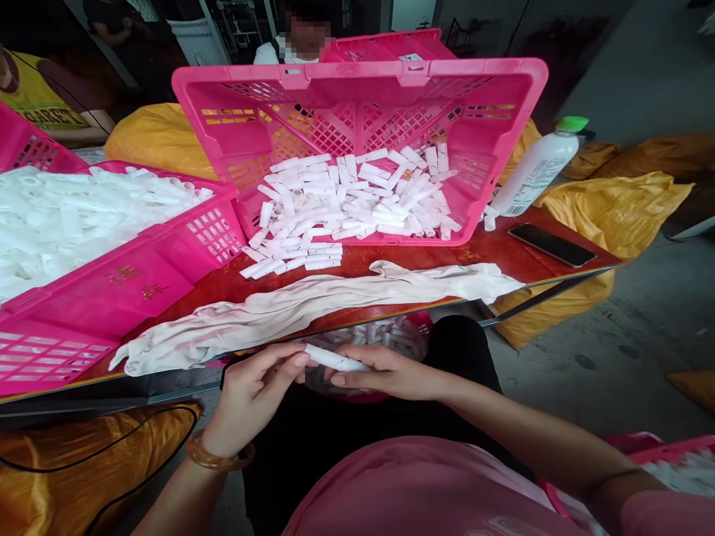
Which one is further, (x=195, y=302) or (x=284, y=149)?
(x=284, y=149)

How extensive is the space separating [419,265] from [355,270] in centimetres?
13.4

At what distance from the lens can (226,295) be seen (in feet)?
1.440

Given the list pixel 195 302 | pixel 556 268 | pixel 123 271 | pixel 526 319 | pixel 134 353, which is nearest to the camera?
pixel 123 271

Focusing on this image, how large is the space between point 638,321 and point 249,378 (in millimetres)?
1816

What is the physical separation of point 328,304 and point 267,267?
0.167 m

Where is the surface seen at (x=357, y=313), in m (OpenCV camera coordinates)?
(0.001, 0.107, 0.411)

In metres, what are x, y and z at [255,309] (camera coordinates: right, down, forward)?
(-0.168, 0.091, 0.384)

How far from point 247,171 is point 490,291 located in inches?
21.73

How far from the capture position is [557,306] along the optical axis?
86.7cm

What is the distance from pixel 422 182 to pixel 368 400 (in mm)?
677

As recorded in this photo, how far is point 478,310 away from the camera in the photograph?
1103 millimetres

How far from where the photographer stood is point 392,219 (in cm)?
50.1

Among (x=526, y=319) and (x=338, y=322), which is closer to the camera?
(x=338, y=322)

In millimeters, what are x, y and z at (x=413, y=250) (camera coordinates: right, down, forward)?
(124, -50, 517)

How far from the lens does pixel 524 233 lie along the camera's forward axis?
664mm

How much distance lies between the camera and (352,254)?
0.509 m

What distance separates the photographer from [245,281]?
461 mm

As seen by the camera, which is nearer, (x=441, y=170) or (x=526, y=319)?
(x=441, y=170)

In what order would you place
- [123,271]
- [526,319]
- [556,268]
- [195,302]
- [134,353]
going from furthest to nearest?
1. [526,319]
2. [556,268]
3. [195,302]
4. [134,353]
5. [123,271]

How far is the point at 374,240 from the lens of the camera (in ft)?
1.716

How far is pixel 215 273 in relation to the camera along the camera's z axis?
1.564 feet

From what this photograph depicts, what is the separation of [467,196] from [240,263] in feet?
1.629
